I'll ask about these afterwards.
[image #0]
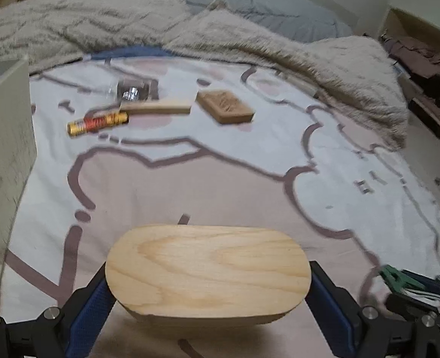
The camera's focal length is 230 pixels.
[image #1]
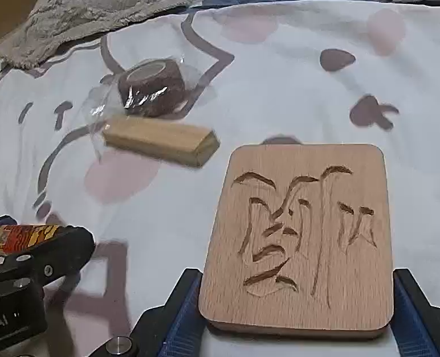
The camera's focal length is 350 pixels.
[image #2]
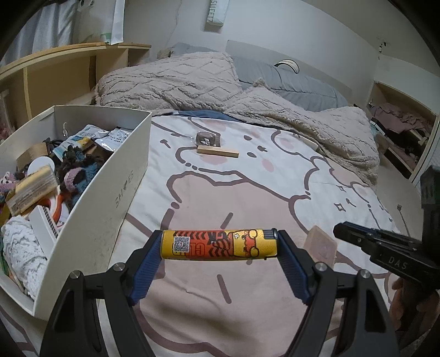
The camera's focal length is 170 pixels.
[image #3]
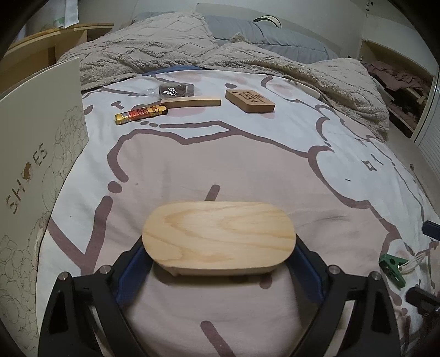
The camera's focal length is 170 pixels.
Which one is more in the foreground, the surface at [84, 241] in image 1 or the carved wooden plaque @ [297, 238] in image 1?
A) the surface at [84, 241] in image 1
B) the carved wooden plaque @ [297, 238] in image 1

B

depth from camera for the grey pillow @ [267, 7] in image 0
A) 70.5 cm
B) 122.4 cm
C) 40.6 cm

A

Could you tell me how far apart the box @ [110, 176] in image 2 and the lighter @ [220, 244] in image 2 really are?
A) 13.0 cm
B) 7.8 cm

A

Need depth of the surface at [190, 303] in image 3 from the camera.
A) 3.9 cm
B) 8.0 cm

B

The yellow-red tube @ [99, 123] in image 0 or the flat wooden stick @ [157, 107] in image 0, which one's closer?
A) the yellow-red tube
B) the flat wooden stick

A

